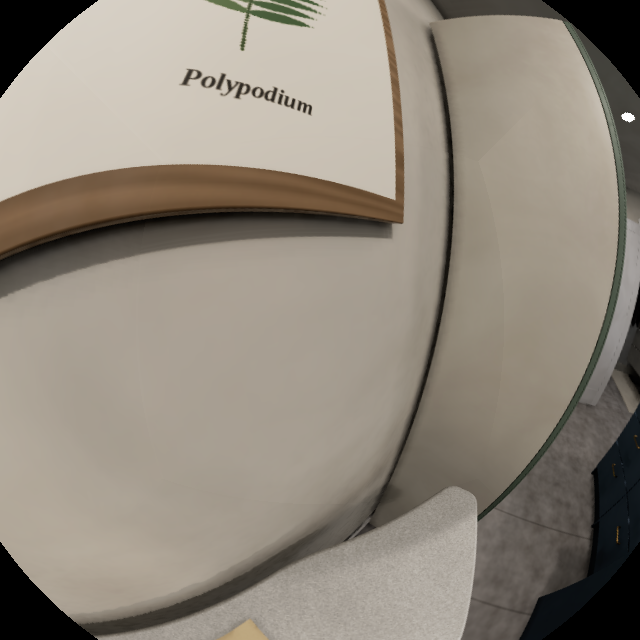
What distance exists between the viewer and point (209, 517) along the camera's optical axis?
0.578 ft

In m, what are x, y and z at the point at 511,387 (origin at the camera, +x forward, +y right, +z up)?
(0.390, 0.432, -0.152)

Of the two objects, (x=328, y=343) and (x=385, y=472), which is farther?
(x=385, y=472)

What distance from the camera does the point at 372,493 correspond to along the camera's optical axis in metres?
0.67

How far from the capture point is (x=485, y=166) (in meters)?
0.32

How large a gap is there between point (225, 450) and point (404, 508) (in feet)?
3.18

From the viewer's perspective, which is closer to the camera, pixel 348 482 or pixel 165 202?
pixel 165 202

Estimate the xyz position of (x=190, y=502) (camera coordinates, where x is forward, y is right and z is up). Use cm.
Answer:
(15.6, -12.7, -17.9)

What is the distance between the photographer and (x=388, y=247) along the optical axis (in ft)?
0.89

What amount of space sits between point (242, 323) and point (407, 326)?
0.30 meters

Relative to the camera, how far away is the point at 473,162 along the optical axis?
334mm

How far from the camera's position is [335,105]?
0.13 meters

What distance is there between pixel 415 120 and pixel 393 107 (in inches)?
4.74

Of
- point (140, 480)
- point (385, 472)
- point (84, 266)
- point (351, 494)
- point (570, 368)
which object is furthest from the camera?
point (385, 472)

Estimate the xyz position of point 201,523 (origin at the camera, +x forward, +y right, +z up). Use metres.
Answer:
(0.169, -0.134, -0.230)

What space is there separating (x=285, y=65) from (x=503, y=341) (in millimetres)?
560

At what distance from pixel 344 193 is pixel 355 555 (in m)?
0.55

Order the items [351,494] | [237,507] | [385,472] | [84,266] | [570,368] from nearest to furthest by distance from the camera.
[84,266] → [237,507] → [570,368] → [351,494] → [385,472]

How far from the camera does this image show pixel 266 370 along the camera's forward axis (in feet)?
0.62

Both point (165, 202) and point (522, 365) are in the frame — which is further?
point (522, 365)

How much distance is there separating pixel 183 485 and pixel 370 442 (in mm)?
377

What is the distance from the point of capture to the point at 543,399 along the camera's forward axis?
330mm

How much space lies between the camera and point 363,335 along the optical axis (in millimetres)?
283
